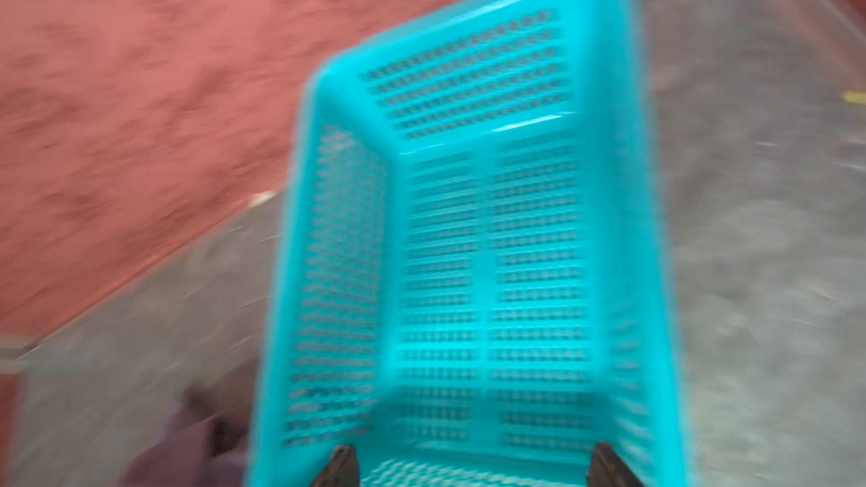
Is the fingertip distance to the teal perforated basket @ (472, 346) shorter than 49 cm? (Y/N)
Y

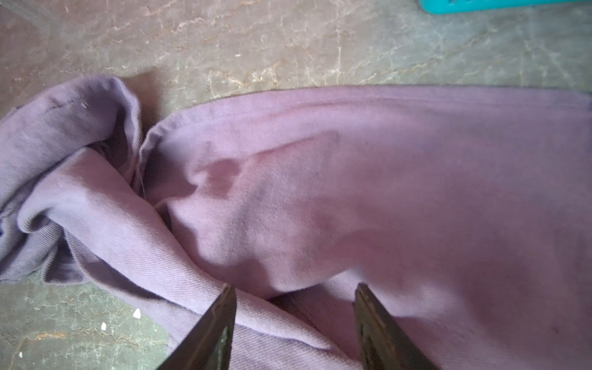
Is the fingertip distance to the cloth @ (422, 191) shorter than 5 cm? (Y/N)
N

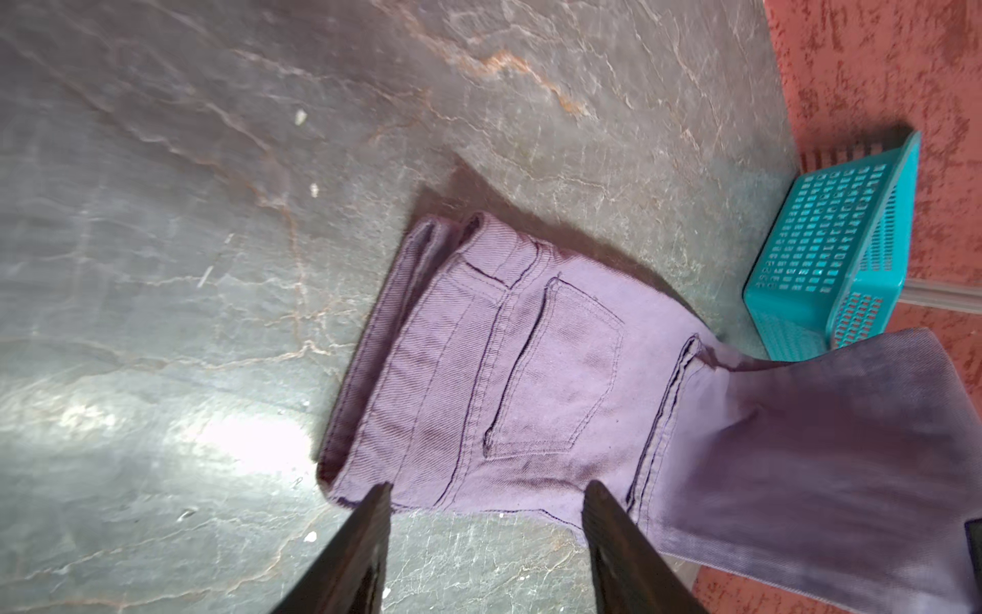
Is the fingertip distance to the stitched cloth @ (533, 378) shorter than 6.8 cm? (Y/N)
N

